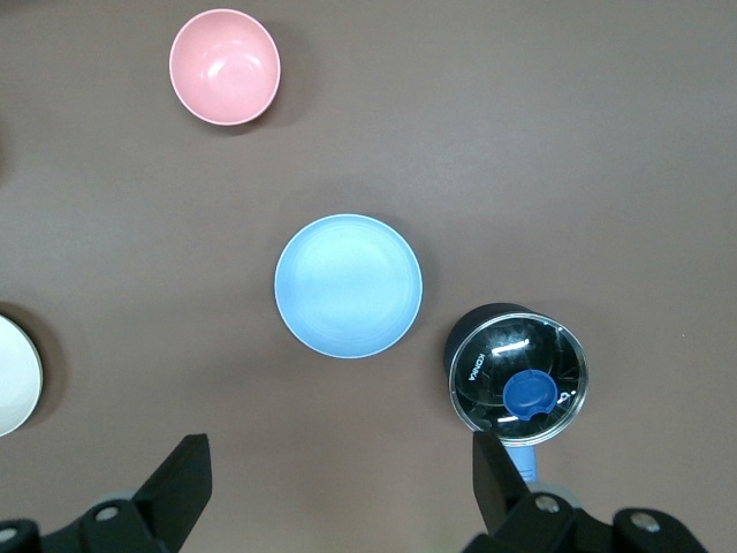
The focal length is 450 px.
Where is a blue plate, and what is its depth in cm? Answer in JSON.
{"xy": [347, 286], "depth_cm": 61.9}
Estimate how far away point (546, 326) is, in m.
0.552
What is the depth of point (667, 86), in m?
0.573
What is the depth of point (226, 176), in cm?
60.9
